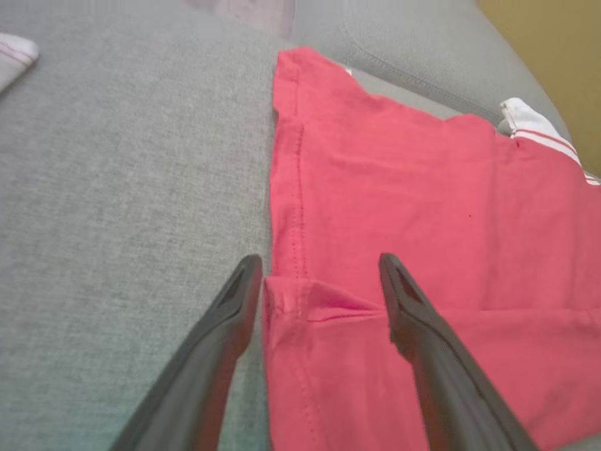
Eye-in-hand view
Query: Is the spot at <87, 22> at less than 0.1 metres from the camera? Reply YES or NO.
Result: NO
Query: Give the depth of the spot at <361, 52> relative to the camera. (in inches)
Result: roughly 17.9 inches
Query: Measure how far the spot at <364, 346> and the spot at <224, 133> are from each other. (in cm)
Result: roughly 13.0 centimetres
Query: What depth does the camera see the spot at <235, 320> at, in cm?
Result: roughly 7.9 centimetres
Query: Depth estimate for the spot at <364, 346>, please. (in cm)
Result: roughly 11.9 centimetres
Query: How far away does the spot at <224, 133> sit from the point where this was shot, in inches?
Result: roughly 6.7 inches
